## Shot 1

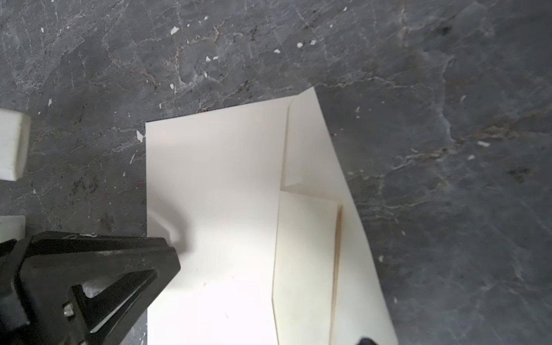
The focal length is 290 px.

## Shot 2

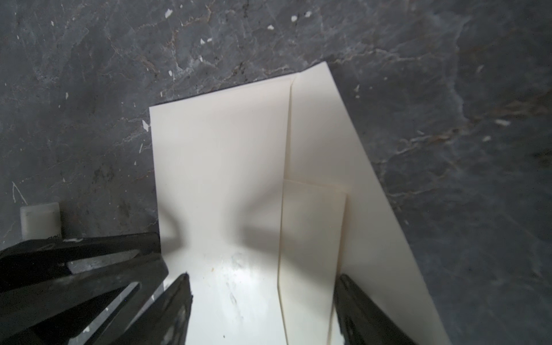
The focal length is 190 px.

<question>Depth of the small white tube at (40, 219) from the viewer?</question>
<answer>183 millimetres</answer>
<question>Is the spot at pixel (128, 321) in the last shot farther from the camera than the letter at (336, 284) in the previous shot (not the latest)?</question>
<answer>no</answer>
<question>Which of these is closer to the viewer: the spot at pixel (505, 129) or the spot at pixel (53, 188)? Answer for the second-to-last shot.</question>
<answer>the spot at pixel (505, 129)</answer>
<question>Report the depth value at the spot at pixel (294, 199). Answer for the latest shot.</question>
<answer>108 millimetres</answer>
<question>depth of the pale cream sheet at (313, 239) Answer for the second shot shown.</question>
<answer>105 millimetres</answer>
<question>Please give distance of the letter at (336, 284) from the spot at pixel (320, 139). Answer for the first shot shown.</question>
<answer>75 millimetres</answer>
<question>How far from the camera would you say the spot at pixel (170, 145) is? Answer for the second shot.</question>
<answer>141 millimetres</answer>
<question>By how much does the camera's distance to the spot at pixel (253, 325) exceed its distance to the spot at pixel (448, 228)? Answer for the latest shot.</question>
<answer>37 millimetres</answer>
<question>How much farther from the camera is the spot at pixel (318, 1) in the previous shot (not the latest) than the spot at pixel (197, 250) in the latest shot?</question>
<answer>45 millimetres</answer>
